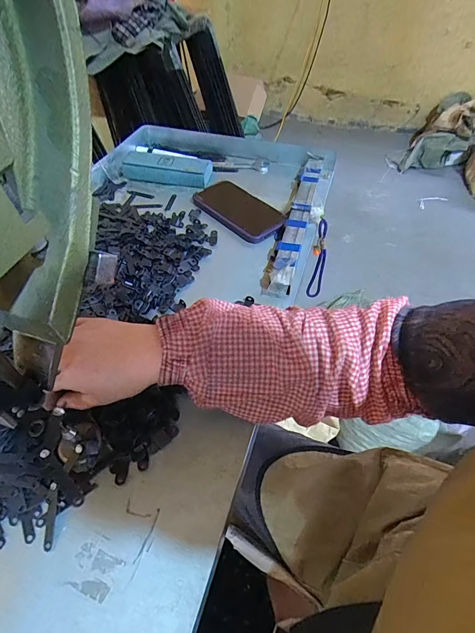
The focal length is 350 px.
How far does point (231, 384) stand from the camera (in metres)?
0.33

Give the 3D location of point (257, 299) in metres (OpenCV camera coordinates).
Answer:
(0.026, -0.022, 0.464)

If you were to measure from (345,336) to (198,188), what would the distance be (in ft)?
1.41

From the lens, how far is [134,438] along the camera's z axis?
34.7 centimetres

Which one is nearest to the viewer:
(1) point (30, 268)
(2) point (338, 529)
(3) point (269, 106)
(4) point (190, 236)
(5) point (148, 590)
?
(1) point (30, 268)

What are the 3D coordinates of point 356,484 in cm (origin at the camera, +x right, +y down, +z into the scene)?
(15.6, 22.0, 46.4)

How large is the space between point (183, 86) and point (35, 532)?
4.959 ft

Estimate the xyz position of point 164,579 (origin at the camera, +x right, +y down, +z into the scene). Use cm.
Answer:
(-5.8, 20.8, 28.0)

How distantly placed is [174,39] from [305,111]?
1.47 m

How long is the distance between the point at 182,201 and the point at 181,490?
0.46m

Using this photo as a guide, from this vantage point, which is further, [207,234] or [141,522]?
[207,234]

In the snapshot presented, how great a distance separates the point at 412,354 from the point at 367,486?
25.0cm

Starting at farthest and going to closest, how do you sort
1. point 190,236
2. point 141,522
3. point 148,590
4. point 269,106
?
point 269,106 → point 190,236 → point 141,522 → point 148,590

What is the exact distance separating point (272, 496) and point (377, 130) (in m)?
2.59

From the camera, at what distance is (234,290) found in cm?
47.7

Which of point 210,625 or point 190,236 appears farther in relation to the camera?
point 210,625

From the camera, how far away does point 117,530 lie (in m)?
0.30

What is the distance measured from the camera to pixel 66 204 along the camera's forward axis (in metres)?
0.20

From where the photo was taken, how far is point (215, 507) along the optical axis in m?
0.31

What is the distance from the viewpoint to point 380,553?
1.302 ft

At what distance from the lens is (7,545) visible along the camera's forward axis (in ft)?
0.98

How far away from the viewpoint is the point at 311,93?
2.20m

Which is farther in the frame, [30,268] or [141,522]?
[141,522]
